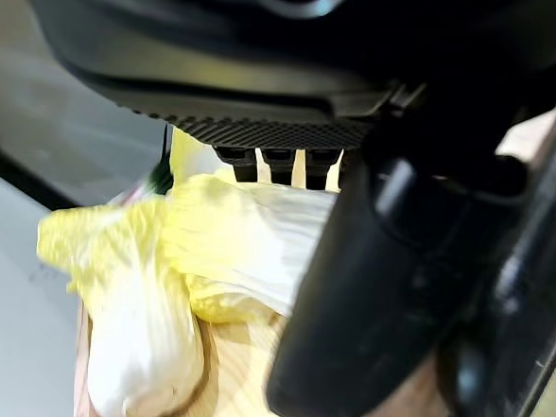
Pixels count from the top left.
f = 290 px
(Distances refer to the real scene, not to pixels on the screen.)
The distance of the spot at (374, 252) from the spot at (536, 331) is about 2.3 in.
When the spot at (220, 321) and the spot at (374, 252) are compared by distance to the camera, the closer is the spot at (374, 252).
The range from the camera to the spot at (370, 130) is 2.4 in.
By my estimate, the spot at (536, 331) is 2.8 in from the camera.
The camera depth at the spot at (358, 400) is 2.8 in.
